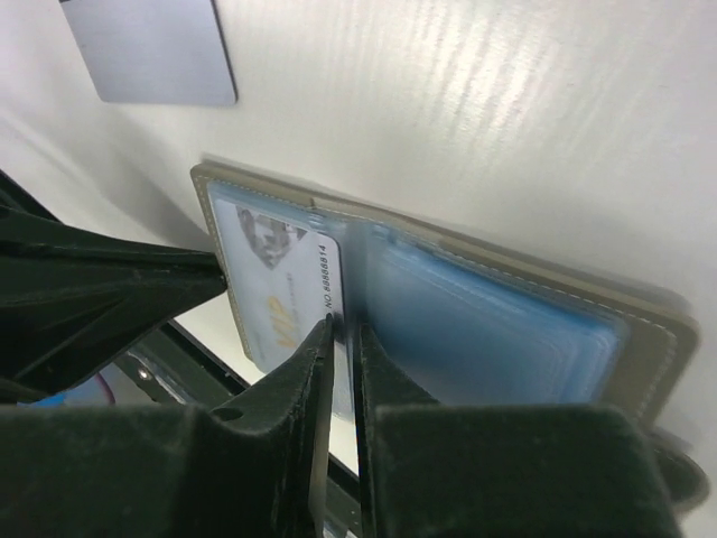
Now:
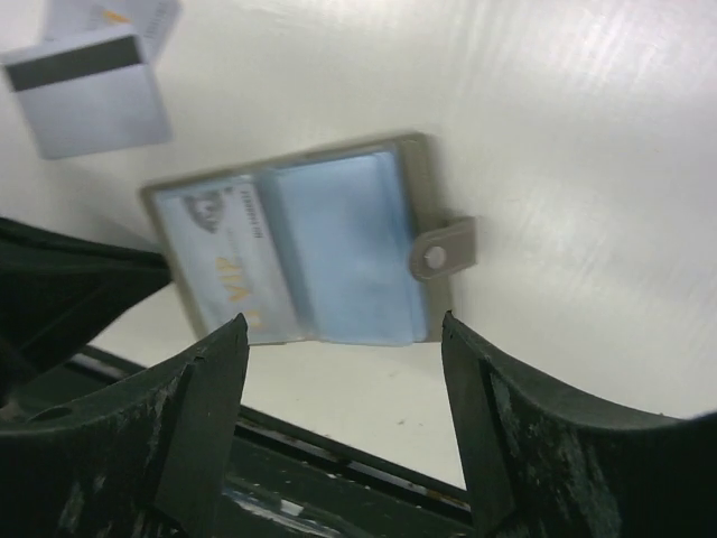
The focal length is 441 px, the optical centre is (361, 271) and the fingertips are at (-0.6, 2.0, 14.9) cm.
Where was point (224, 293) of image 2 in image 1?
[273, 333]
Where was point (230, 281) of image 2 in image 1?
[281, 326]
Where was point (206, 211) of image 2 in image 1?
[264, 239]
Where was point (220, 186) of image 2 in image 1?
[290, 221]
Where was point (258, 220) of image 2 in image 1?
[331, 287]
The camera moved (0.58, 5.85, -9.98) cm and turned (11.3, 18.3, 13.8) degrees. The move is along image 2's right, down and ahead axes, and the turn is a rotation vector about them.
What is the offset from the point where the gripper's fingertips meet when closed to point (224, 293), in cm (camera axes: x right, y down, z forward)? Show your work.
Same point in image 1: (273, 333)
Lens distortion: small
Without the rotation = (273, 333) rotated by (-11.3, -18.3, -13.8) degrees = (135, 482)
Parallax in y = 482 − 293 = 189 px
Pixels from centre = 482 − 271 = 211 px
Depth = (focal length × move down − pixels from centre × move ahead) / parallax = (441 × 5.85 − 211 × (-9.98)) / 189 = (2579.85 − (-2105.78)) / 189 = 4685.63 / 189 = 24.8 cm
Right of the camera = (x − centre x) × depth / focal length = (224 − 361) × 24.8 / 441 = -7.7 cm
Down from the camera = (y − centre y) × depth / focal length = (293 − 271) × 24.8 / 441 = 1.2 cm
From the fingertips = (right, down, depth) − fingertips = (-7.7, 1.2, 24.8) − (-0.6, 2.0, 14.9) = (-7.1, -0.8, 9.9) cm
Between the fingers? no
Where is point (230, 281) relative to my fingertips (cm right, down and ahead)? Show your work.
Same point in image 1: (281, 326)
Lens distortion: small
Without the rotation = (281, 326) rotated by (-11.3, -18.3, -13.8) degrees = (144, 470)
Parallax in y = 470 − 281 = 189 px
Pixels from centre = 470 − 271 = 199 px
Depth = (focal length × move down − pixels from centre × move ahead) / parallax = (441 × 5.85 − 199 × (-9.98)) / 189 = (2579.85 − (-1986.02)) / 189 = 4565.87 / 189 = 24.2 cm
Right of the camera = (x − centre x) × depth / focal length = (230 − 361) × 24.2 / 441 = -7.2 cm
Down from the camera = (y − centre y) × depth / focal length = (281 − 271) × 24.2 / 441 = 0.5 cm
From the fingertips = (right, down, depth) − fingertips = (-7.2, 0.5, 24.2) − (-0.6, 2.0, 14.9) = (-6.6, -1.5, 9.3) cm
Between the fingers? no
